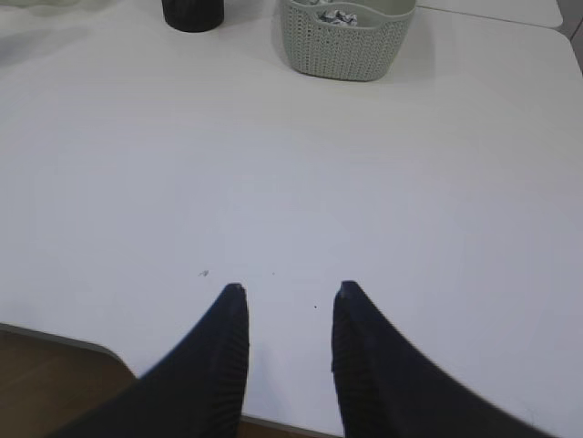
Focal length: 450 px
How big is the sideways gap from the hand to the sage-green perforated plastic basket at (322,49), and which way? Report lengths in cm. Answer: 4.7cm right
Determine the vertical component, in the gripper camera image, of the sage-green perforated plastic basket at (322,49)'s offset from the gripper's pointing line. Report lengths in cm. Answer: 2.0cm up
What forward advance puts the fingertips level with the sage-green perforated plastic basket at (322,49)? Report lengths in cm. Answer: about 42.5cm
